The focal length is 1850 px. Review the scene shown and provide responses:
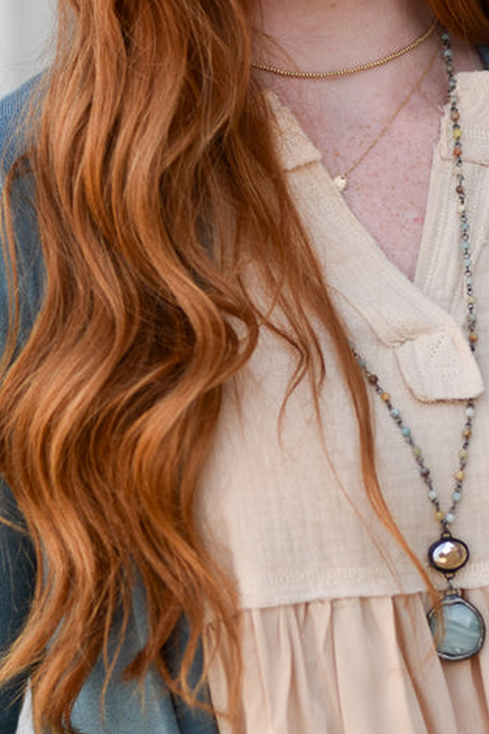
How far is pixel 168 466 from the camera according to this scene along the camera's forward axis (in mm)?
1507

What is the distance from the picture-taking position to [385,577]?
1532 millimetres

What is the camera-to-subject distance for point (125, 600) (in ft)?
5.08

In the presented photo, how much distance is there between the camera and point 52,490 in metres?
1.53

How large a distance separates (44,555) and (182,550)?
135 mm

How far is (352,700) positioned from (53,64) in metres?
0.62

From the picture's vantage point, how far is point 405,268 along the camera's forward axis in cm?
166

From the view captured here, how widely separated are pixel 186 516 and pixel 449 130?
1.58 feet

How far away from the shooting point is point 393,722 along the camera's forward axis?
1511 mm

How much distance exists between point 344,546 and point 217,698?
0.16 meters

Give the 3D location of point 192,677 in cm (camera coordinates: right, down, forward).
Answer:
(-4, 26, 155)

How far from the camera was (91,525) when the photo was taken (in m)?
1.54

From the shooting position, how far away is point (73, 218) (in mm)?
1565

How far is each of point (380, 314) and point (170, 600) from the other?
1.01 ft

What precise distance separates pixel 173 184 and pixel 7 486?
0.29 metres

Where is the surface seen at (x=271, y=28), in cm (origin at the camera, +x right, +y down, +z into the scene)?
(3, -32, 175)

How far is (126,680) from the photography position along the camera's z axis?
1561 millimetres

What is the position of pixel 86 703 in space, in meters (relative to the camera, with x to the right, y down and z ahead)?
(-0.13, 0.29, 1.59)
